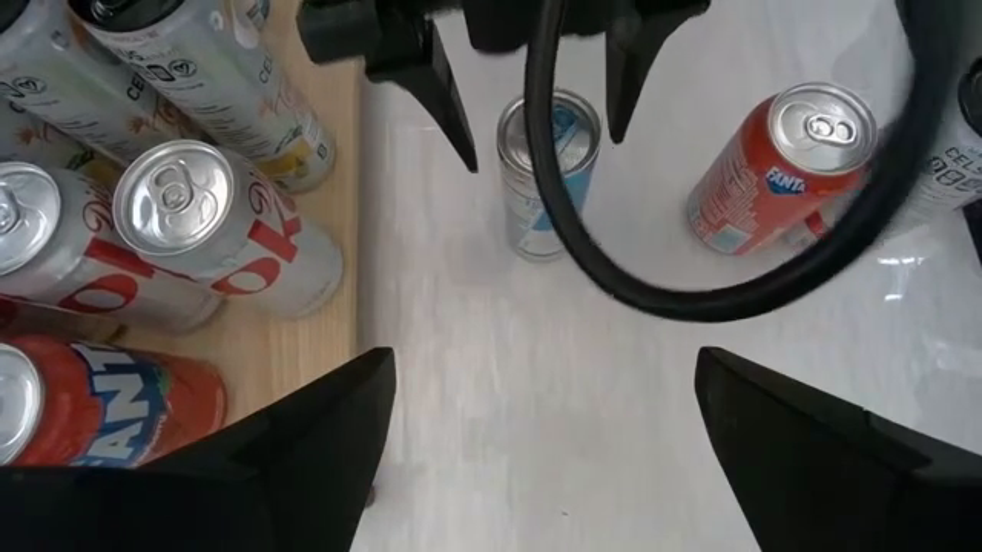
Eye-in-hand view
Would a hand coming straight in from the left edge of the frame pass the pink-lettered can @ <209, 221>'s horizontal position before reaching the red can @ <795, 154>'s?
yes

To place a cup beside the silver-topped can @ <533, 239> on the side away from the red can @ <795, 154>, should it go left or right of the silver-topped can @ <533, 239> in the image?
left

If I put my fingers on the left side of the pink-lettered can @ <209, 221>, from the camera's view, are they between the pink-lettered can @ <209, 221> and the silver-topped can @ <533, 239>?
no

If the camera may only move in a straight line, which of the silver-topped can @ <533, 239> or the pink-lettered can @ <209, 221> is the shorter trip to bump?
the pink-lettered can

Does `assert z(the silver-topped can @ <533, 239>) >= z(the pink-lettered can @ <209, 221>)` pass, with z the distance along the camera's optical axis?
yes

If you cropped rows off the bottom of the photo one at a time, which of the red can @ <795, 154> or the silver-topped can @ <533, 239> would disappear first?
the silver-topped can

